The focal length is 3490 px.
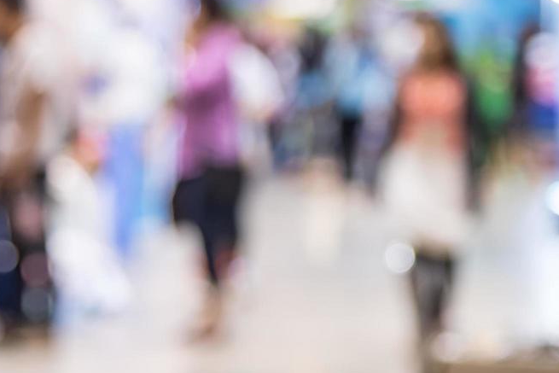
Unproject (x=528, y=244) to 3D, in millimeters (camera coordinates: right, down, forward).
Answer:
(1810, 421, 25406)

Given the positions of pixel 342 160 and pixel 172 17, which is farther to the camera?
pixel 342 160

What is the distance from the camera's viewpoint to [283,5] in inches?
1931

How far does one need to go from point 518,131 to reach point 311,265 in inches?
583

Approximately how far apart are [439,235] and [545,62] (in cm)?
2845

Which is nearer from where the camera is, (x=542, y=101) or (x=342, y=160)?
(x=342, y=160)

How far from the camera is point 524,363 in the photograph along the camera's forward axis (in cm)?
986

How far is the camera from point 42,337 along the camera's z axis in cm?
1634

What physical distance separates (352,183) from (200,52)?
1823cm

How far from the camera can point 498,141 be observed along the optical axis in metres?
36.5

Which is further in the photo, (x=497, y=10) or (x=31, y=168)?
(x=497, y=10)

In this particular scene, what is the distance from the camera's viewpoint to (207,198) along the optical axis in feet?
55.1

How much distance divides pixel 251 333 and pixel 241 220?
0.57m

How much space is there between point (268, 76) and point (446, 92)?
1433cm

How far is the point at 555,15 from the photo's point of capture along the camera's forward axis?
41559mm

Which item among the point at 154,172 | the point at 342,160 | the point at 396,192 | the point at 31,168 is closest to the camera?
the point at 396,192

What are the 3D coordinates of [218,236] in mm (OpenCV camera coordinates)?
(-298, 240, 16906)

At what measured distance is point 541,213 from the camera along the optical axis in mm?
30132

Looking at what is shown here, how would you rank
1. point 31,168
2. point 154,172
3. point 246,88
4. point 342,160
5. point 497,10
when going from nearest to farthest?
point 31,168 < point 246,88 < point 154,172 < point 342,160 < point 497,10

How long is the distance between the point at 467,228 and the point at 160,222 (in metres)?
13.2

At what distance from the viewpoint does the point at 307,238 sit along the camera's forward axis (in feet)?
87.1

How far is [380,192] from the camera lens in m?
13.8

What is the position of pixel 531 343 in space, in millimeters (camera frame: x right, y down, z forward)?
(750, 468, 10429)
